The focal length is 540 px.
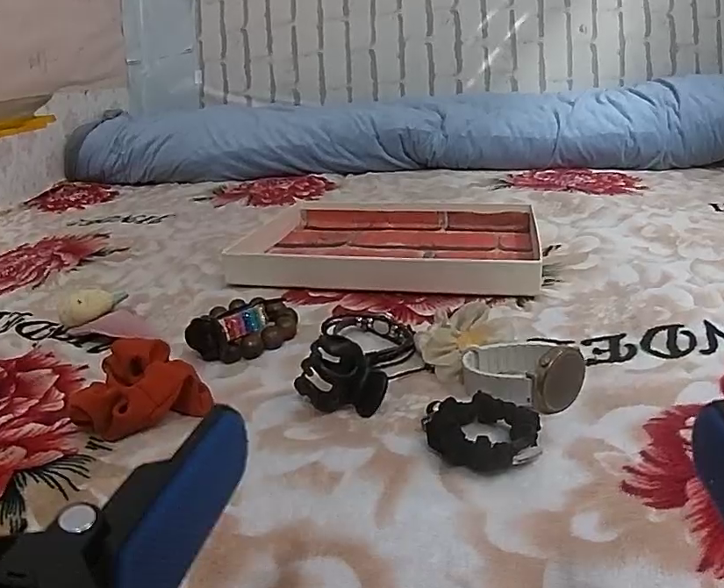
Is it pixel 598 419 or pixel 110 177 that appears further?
pixel 110 177

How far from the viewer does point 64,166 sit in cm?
131.7

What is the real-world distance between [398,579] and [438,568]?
1.7 centimetres

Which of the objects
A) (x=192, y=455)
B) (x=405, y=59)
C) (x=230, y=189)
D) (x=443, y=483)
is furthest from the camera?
(x=405, y=59)

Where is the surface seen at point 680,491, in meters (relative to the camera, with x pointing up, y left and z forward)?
(-0.100, -0.148, 0.216)

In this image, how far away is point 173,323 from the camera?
502 millimetres

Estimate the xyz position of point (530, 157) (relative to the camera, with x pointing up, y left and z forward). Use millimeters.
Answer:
(286, -349, 1068)

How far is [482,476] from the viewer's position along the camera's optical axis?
256 millimetres

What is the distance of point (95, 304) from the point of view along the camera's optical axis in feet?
1.530

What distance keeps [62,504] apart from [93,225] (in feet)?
2.561

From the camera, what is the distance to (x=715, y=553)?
17.6 cm

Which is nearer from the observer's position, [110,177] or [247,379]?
[247,379]

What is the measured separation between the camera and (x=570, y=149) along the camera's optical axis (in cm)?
104.0

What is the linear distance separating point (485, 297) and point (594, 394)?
201 millimetres

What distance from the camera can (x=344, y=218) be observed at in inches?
30.02

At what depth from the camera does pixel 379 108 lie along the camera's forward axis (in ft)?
3.874

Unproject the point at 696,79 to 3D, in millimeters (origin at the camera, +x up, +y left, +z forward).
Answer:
(498, -763, 1010)

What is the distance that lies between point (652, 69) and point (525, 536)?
1.546m

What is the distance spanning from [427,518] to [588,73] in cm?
148.7

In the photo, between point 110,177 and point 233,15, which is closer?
point 110,177

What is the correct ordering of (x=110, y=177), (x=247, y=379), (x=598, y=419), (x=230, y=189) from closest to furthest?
(x=598, y=419), (x=247, y=379), (x=230, y=189), (x=110, y=177)

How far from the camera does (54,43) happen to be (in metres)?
1.202

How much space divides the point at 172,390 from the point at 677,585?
294 millimetres
